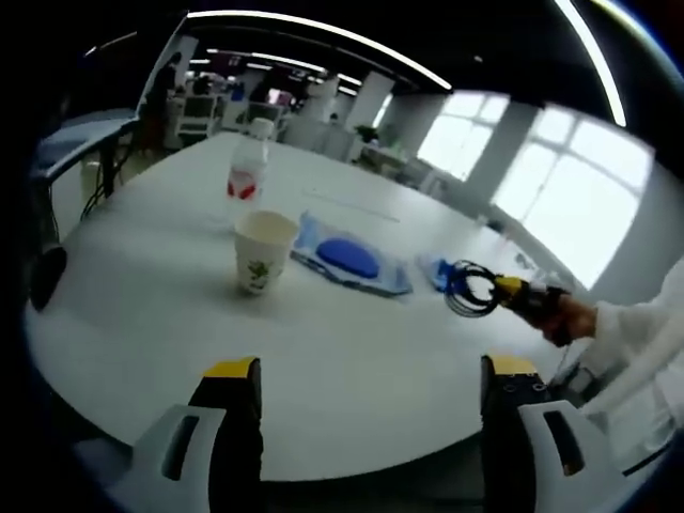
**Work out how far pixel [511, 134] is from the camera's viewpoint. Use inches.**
The depth is 90.2 inches.

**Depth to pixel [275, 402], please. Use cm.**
16.3 centimeters or so.

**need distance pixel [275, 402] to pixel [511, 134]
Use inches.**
Somewhere around 139.9 inches.

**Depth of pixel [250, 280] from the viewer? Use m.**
Roughly 0.229 meters.

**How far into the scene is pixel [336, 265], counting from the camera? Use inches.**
Estimated at 14.0 inches.

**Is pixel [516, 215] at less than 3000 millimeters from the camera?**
yes

